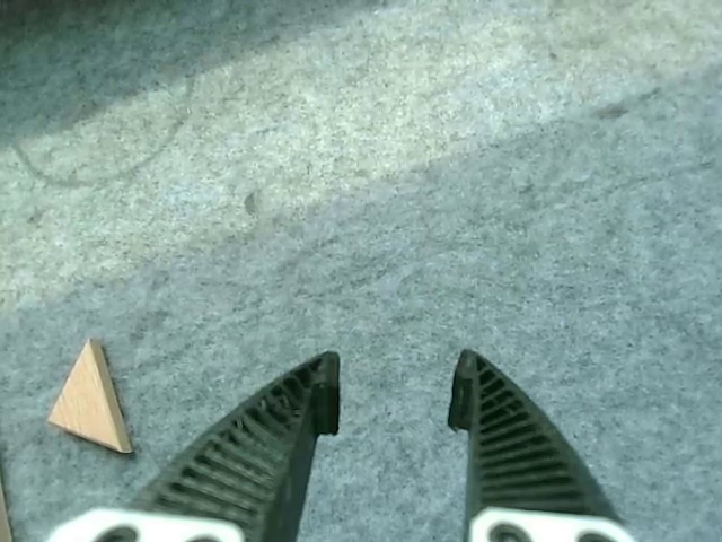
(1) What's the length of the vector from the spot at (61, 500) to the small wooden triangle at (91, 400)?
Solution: Estimated: 0.038 metres.
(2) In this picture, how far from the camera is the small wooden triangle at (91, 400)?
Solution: The camera is 0.191 metres from the small wooden triangle at (91, 400).
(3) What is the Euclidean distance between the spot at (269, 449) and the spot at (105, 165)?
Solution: About 0.198 metres apart.
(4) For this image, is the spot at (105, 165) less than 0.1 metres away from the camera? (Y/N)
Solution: N
